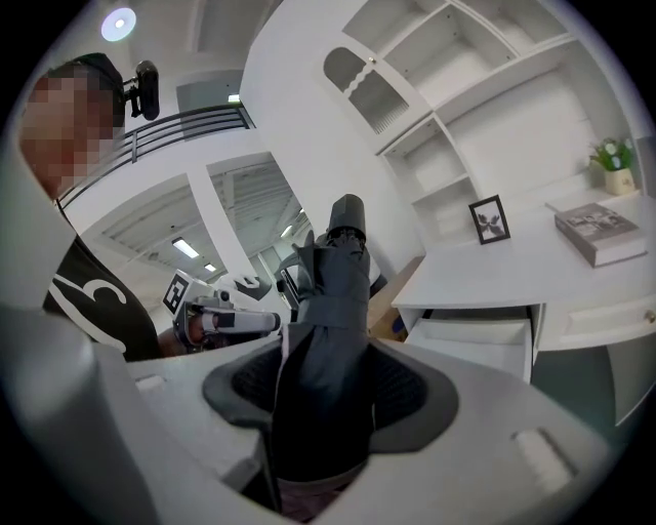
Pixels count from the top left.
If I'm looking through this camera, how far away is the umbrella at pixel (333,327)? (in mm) 95
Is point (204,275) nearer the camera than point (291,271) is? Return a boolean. False
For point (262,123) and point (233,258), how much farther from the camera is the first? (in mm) 220
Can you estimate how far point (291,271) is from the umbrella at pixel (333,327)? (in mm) 858
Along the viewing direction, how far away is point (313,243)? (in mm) 112
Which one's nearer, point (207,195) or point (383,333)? point (383,333)
